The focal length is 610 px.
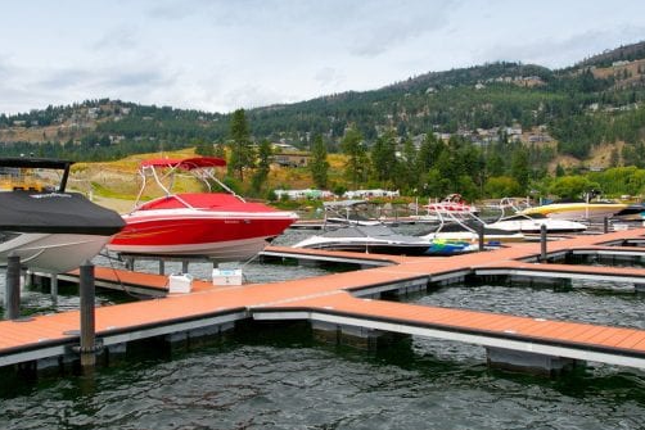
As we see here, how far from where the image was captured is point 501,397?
903cm

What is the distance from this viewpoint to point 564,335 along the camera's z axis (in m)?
10.2

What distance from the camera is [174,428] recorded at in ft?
24.5

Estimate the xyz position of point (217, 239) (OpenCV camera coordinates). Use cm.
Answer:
(-271, 64, 1562)

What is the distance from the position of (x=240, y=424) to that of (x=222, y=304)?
5237 mm

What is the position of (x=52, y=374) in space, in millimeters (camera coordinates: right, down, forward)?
(-4390, 2585, 9709)

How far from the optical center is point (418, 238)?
27.9m

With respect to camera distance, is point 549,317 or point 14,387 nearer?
point 14,387

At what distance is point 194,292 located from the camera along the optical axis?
49.1 feet

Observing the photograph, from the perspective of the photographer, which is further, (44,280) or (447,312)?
(44,280)

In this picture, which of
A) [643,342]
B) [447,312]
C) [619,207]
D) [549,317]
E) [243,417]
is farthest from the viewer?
[619,207]

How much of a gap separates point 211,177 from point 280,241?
20254 millimetres

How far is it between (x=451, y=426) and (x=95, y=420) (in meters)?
4.50

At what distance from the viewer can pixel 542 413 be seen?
27.4 ft

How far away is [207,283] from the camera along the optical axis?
16.6 m

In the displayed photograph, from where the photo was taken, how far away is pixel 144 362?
10.6m

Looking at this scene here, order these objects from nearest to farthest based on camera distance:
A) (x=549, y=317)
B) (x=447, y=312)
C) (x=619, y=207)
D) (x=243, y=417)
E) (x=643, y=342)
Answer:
(x=243, y=417), (x=643, y=342), (x=447, y=312), (x=549, y=317), (x=619, y=207)

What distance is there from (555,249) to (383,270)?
11.0m

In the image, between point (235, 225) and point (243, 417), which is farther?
point (235, 225)

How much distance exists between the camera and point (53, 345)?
9516mm

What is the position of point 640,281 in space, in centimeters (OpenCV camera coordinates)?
(956, 203, 1926)

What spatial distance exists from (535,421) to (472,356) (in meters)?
3.34

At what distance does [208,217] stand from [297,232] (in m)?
29.6
